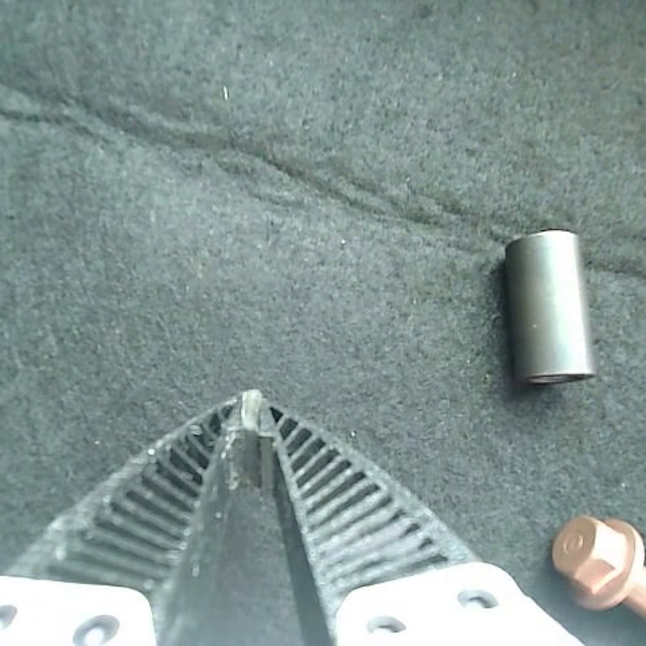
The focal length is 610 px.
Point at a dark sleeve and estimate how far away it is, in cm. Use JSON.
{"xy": [551, 306], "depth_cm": 13.4}
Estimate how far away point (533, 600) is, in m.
0.134
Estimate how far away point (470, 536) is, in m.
0.134
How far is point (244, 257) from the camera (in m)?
0.138
